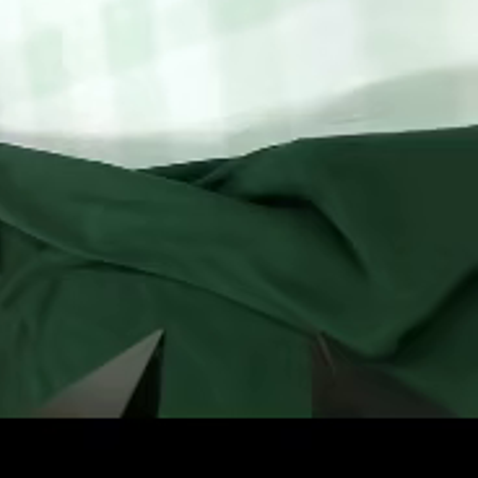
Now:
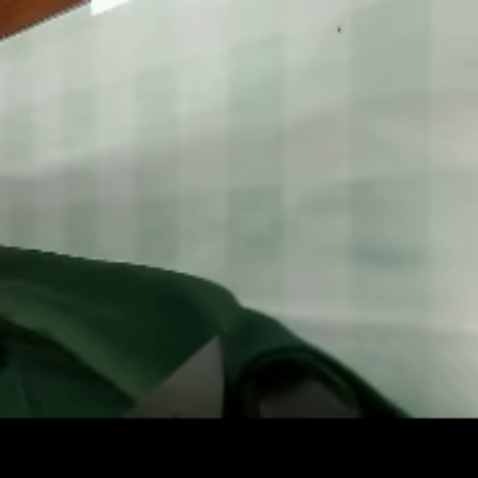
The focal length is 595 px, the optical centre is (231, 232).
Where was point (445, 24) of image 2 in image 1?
out of view
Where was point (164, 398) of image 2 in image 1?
on the gripper
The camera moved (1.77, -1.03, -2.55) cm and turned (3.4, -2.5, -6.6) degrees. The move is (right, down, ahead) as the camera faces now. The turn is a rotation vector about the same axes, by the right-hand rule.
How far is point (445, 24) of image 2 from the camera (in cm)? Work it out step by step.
Same point in image 1: out of view, so can't triangulate
Estimated depth: about 26.8 cm
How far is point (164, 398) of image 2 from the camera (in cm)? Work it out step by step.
Same point in image 1: it moves with the camera, so can't triangulate
Estimated depth: about 13.9 cm
